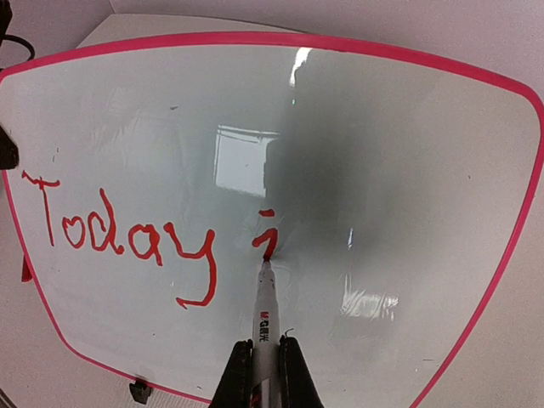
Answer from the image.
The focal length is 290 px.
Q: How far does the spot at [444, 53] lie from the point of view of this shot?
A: 359 millimeters.
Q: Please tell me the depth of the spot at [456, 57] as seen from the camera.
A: 353 millimeters.
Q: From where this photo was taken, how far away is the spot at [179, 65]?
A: 122 millimeters.
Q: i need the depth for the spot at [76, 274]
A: 194 millimeters.
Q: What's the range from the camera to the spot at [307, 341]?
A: 174 millimeters.
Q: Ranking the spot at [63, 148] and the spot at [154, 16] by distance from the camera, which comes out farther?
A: The spot at [154, 16].
